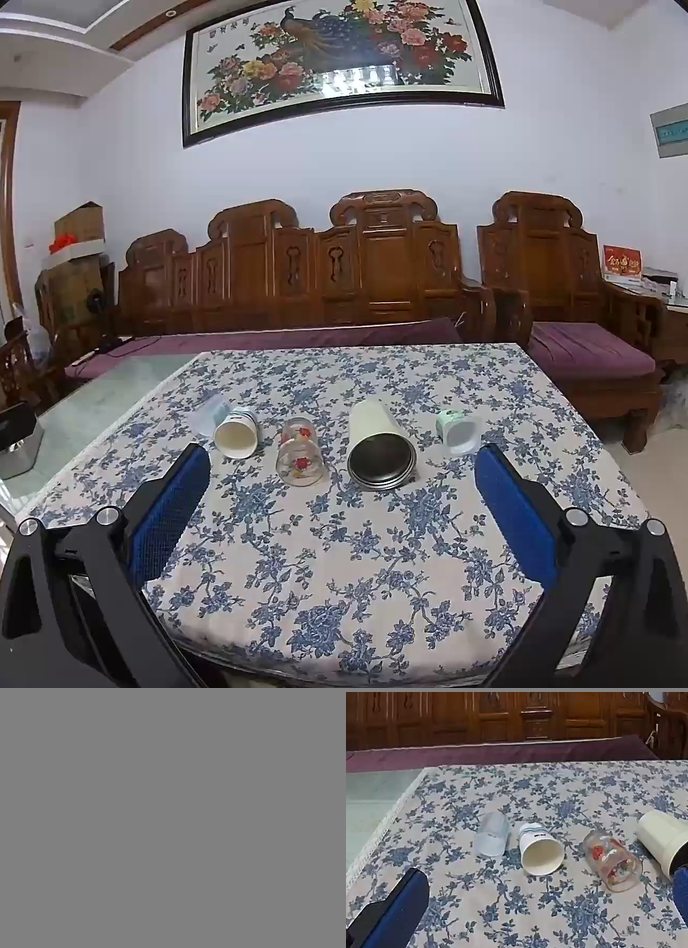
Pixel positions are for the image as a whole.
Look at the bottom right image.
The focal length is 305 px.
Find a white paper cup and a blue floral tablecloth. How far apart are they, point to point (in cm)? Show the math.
White paper cup: at (540, 849), depth ≈ 48.3 cm
Blue floral tablecloth: at (552, 941), depth ≈ 36.6 cm
Gap in the image plane ≈ 10.6 cm
Depth gap = 48.3 - 36.6 = 11.7 cm
Total distance = √(gap in the image plane² + depth gap²) = √(10.6² + 11.7²) = 15.8 cm
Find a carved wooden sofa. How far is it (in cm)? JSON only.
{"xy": [502, 694], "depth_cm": 152.8}
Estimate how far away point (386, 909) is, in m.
0.081
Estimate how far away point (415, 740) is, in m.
1.559
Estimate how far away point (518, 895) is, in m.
0.450
